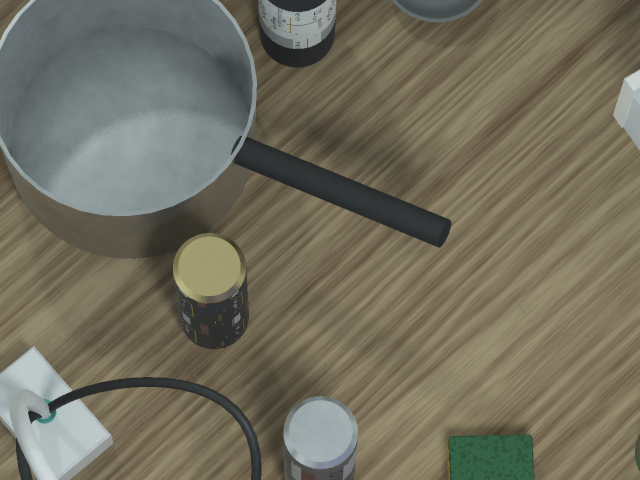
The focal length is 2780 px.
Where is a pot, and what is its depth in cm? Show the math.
Position in the image: (149, 127)
Edges: (225, 8), (225, 215)
Size in pixels = 215 - 8 = 207 px
True size: about 16.4 cm
Distance from the camera = focal length * true size / size in pixels = 2780 * 16.4 / 207 = 220.3 cm
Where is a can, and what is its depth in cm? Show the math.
Position in the image: (211, 290)
Edges: (176, 293), (247, 288)
Size in pixels = sqrt((247 - 176)^2 + (293 - 288)^2) = 71 px
True size: about 5.2 cm
Distance from the camera = focal length * true size / size in pixels = 2780 * 5.2 / 71 = 203.6 cm
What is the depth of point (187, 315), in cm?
205.2
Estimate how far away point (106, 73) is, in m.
2.185
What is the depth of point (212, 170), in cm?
216.1
